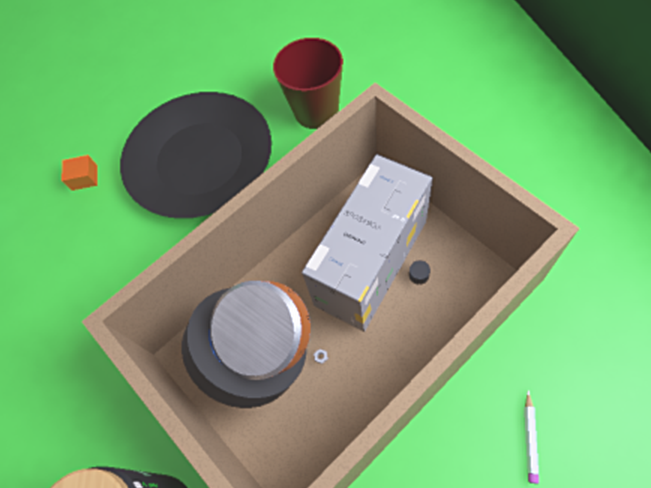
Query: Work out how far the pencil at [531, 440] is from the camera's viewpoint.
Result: 49.7 centimeters
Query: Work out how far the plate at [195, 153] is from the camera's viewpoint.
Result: 70.3 centimeters
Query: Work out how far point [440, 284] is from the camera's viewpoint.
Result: 58.6 centimeters
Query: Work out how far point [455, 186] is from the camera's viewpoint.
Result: 56.5 centimeters
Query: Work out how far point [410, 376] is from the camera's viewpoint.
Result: 54.4 centimeters
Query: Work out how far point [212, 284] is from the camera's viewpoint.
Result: 57.7 centimeters
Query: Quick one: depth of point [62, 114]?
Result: 76.5 centimeters
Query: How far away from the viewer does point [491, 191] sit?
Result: 51.7 centimeters
